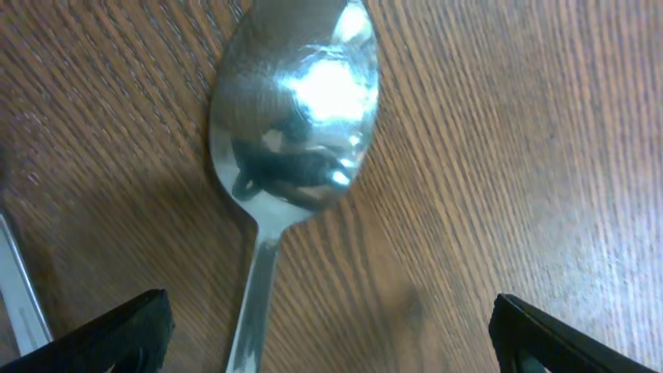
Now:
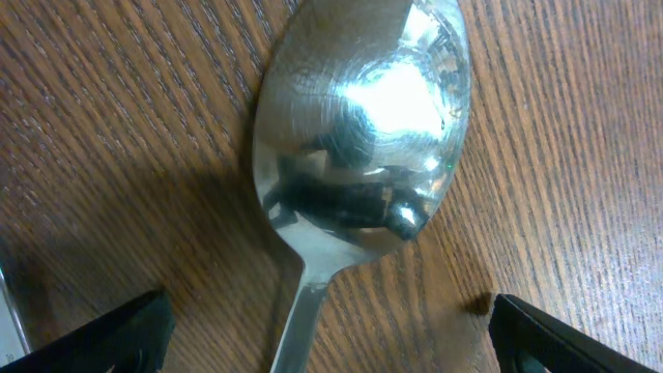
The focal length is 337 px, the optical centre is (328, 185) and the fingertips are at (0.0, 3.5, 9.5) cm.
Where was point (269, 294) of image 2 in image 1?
[237, 255]
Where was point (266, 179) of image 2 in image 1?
[225, 158]
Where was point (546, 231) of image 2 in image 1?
[460, 197]
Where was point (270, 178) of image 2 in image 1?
[228, 155]
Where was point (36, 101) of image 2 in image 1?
[35, 98]
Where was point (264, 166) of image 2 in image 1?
[223, 146]
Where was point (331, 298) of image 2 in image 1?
[287, 256]
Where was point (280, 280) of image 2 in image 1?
[244, 243]
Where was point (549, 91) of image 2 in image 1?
[450, 81]
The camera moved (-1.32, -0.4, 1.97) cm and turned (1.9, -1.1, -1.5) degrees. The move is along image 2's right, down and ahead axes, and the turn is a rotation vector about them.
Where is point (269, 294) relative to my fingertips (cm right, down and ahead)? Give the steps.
In image 1: (237, 255)
Lens distortion: small
With the camera's turn undone = (237, 255) rotated by (-1.9, 1.1, 1.5) degrees = (241, 264)
Shift in y = 264 - 294 = -30 px
Pixels from centre = 264 - 185 = 79 px
Depth = (focal length * move down - pixels from centre * move ahead) / shift = (337 * (-0.4) - 79 * 1.97) / (-30) = (-134.8 - 155.63) / (-30) = -290.43 / (-30) = 9.7 cm
Right of the camera = (x - centre x) * depth / focal length = (269 - 328) * 9.7 / 337 = -1.7 cm
Down from the camera = (y - centre y) * depth / focal length = (294 - 185) * 9.7 / 337 = 3.1 cm
From the fingertips = (right, down, depth) - fingertips = (-1.7, 3.1, 9.7) - (0.0, 3.5, 9.5) = (-1.7, -0.4, 0.2) cm
Between the fingers? yes
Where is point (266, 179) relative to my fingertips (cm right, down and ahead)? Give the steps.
In image 1: (225, 158)
Lens distortion: small
With the camera's turn undone = (225, 158) rotated by (-1.9, 1.1, 1.5) degrees = (233, 167)
Shift in x = 233 - 266 = -33 px
Pixels from centre = 233 - 328 = -95 px
Depth = (focal length * move right - pixels from centre * move ahead) / shift = (337 * (-1.32) - (-95) * 1.97) / (-33) = (-444.84 - (-187.15)) / (-33) = -257.69 / (-33) = 7.8 cm
Right of the camera = (x - centre x) * depth / focal length = (266 - 328) * 7.8 / 337 = -1.4 cm
Down from the camera = (y - centre y) * depth / focal length = (179 - 185) * 7.8 / 337 = -0.1 cm
From the fingertips = (right, down, depth) - fingertips = (-1.4, -0.1, 7.8) - (0.0, 3.5, 9.5) = (-1.4, -3.6, -1.7) cm
Between the fingers? no
